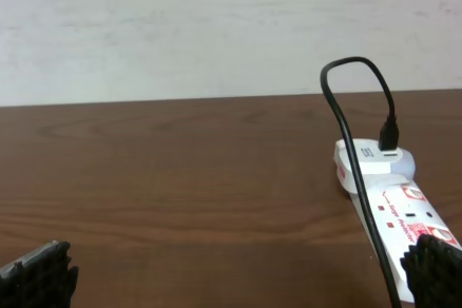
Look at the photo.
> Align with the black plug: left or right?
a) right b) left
a
